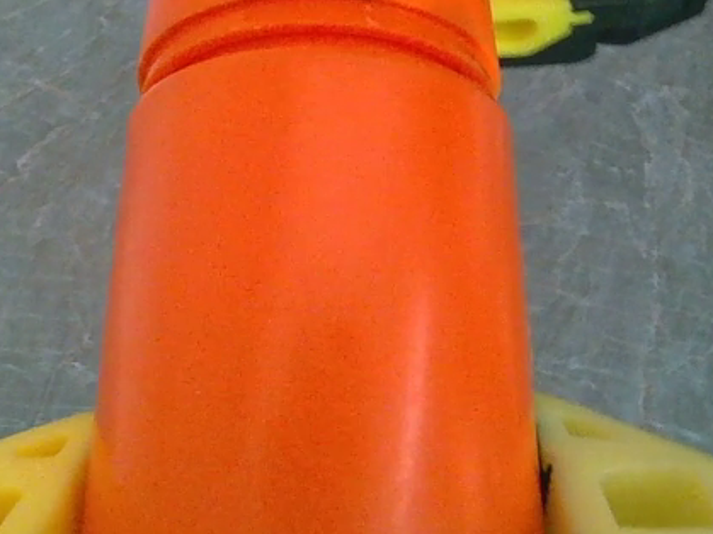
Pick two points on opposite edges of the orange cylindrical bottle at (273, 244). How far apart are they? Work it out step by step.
Real span ≈ 4.6 cm
Endpoints: (116, 244), (518, 244)
Apparent span = 518 - 116 = 402 px
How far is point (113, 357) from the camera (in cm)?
7.2
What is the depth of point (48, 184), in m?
0.354
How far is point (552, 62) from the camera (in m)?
0.146
